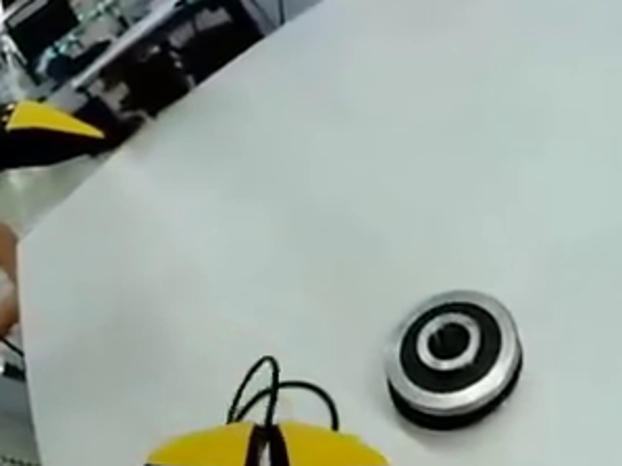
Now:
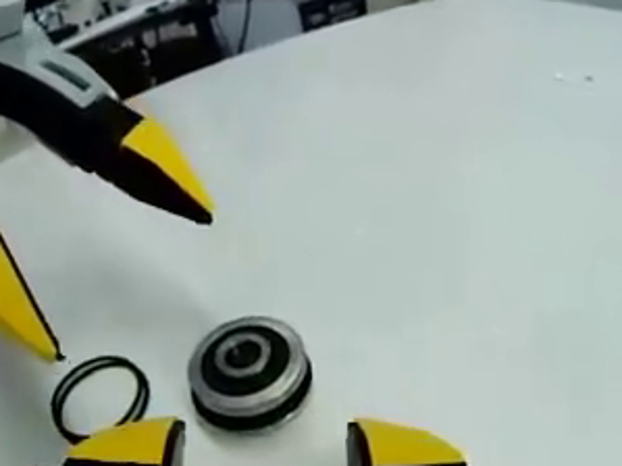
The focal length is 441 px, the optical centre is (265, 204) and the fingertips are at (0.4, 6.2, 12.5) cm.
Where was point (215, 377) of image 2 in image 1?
[421, 374]
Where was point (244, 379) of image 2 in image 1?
[455, 372]
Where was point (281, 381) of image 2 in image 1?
[498, 368]
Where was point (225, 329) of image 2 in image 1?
[419, 313]
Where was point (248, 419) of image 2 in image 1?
[462, 415]
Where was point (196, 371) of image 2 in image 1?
[396, 369]
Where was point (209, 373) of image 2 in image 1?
[412, 370]
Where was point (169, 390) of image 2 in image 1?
[352, 399]
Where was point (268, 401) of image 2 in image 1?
[485, 393]
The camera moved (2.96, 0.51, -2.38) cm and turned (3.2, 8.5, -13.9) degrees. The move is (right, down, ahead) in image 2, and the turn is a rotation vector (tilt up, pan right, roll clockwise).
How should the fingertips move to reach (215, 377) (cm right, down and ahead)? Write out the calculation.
In image 1: (421, 374)
Lens distortion: too large to triangulate
Estimated depth ≈ 13.9 cm
Right of the camera ≈ -1.7 cm
Down from the camera ≈ 5.8 cm
From the fingertips = (right, down, depth) - fingertips = (-1.7, 5.8, 13.9) - (0.4, 6.2, 12.5) = (-2.1, -0.4, 1.4) cm
Is that point where the fingertips would close? maybe
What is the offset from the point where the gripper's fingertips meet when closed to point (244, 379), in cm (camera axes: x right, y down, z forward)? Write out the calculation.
In image 1: (455, 372)
Lens distortion: too large to triangulate
Estimated depth ≈ 13.5 cm
Right of the camera ≈ -0.7 cm
Down from the camera ≈ 5.7 cm
From the fingertips = (right, down, depth) - fingertips = (-0.7, 5.7, 13.5) - (0.4, 6.2, 12.5) = (-1.1, -0.5, 1.0) cm
Is that point where the fingertips would close? maybe
